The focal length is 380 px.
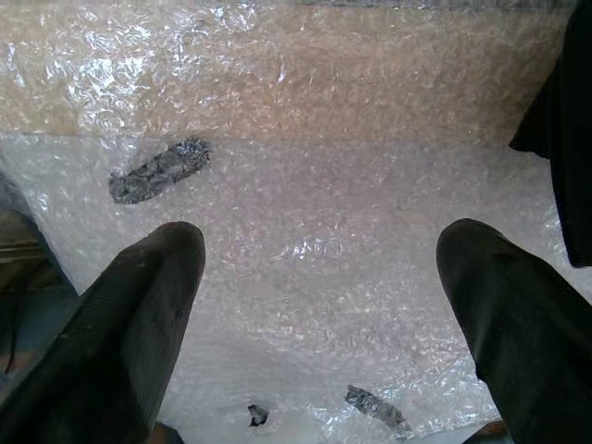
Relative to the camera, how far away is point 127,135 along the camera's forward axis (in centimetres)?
16.6

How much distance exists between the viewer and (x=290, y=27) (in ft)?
0.479

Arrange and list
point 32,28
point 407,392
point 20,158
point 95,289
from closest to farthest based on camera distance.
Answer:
point 95,289
point 32,28
point 20,158
point 407,392

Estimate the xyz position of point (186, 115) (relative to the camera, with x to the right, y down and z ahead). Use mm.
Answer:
(-50, -46, 162)

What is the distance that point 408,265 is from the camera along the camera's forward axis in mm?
212

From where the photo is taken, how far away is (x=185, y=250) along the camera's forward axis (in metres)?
0.088

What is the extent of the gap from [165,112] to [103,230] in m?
0.078

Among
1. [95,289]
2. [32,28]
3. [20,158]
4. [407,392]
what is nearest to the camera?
[95,289]

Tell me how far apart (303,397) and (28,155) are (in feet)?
0.788

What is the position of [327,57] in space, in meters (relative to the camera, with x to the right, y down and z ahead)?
(0.011, -0.067, 0.152)

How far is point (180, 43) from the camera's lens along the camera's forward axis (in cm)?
14.7

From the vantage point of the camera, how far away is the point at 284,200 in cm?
18.7

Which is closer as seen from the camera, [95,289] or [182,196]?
[95,289]

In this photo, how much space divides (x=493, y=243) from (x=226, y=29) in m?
0.125

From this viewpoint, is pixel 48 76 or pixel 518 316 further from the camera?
pixel 48 76

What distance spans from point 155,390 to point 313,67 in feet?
0.430

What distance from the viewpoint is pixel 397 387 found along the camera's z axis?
0.877 ft

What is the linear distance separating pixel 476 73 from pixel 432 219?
0.073 metres

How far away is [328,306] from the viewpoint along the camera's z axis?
0.229m

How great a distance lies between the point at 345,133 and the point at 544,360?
0.413 ft

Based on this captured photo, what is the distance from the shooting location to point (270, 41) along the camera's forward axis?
14.8cm

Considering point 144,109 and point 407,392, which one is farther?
point 407,392

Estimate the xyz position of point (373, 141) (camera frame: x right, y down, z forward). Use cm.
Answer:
(3.3, -3.7, 17.2)
